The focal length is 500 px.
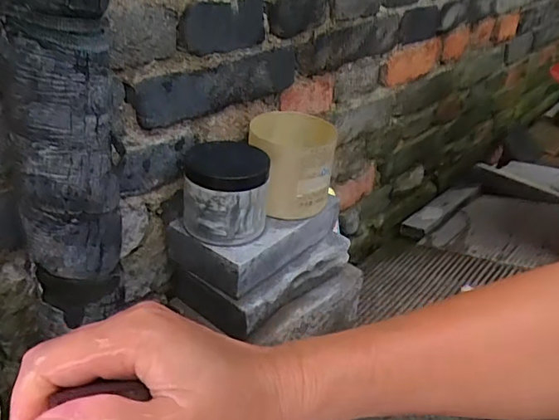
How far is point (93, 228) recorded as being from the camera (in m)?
0.40

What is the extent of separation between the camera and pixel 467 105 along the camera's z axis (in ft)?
3.66

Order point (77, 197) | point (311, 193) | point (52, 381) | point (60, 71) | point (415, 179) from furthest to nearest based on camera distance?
point (415, 179) → point (311, 193) → point (77, 197) → point (60, 71) → point (52, 381)

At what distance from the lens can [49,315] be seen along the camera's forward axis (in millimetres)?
423

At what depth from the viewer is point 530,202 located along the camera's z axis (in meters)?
1.10

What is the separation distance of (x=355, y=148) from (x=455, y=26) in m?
0.34

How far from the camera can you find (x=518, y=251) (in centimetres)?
90.6

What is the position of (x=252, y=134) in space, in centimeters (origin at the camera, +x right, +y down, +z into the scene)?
(-3.0, -8.5, 56.2)

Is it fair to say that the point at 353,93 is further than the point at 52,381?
Yes

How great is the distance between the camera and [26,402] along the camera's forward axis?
7.51 inches

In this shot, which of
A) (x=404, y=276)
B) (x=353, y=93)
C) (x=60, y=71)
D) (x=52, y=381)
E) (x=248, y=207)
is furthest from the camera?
(x=404, y=276)

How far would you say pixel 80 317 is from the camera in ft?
1.39

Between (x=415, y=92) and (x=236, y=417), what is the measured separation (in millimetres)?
832

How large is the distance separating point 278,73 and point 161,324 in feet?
1.52

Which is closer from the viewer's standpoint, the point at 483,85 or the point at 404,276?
the point at 404,276

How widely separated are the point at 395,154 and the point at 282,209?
423mm

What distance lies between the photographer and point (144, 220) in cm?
54.2

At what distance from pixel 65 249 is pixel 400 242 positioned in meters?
0.79

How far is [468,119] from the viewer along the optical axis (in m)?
1.15

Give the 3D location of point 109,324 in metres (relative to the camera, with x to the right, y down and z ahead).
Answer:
(-0.070, 0.047, 0.206)

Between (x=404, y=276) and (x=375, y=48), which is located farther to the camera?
(x=404, y=276)

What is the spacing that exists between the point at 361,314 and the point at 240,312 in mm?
313

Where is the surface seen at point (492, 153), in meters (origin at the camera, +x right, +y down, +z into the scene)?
(0.553, -0.148, 1.308)
